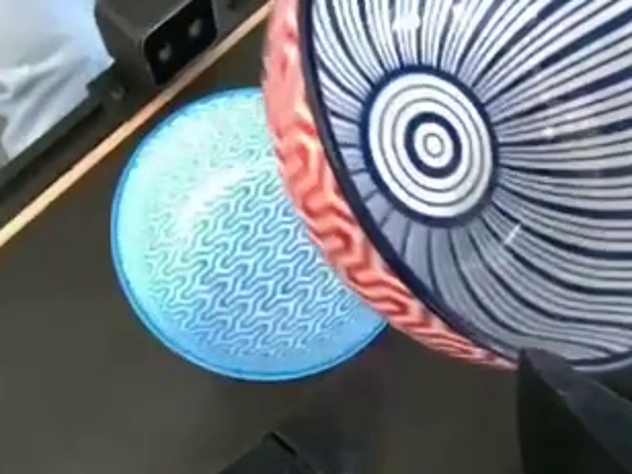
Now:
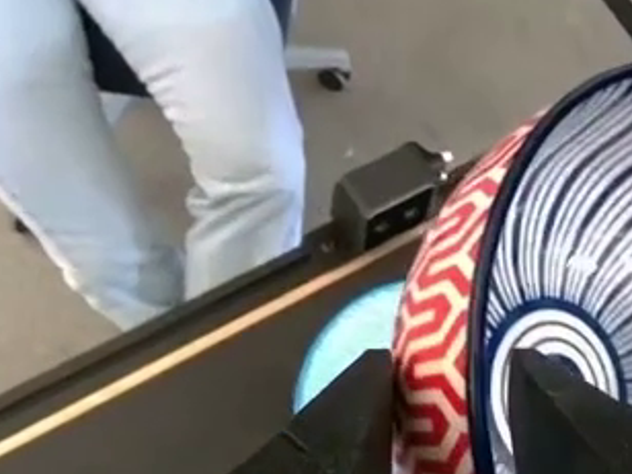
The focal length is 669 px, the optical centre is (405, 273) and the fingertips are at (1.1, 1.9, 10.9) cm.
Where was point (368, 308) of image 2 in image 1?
[172, 141]
